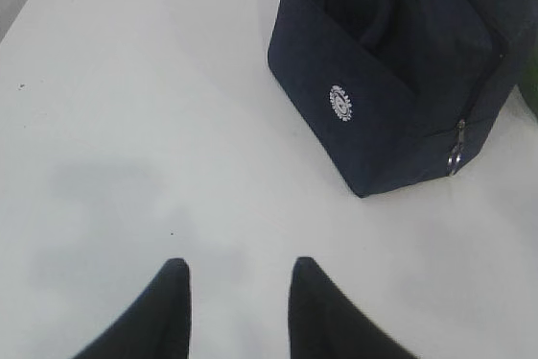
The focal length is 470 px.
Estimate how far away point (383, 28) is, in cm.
31.2
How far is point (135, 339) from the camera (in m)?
0.081
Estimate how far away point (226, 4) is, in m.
0.550
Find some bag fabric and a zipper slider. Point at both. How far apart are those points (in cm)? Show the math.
Bag fabric: pixel (398, 53), depth ≈ 30.6 cm
Zipper slider: pixel (457, 150), depth ≈ 34.7 cm
Gap across the image ≈ 8.4 cm
Depth gap = 34.7 - 30.6 = 4.1 cm
Straight-line distance = sqrt(gap across the image^2 + depth gap^2) = sqrt(8.4^2 + 4.1^2) = 9.3 cm
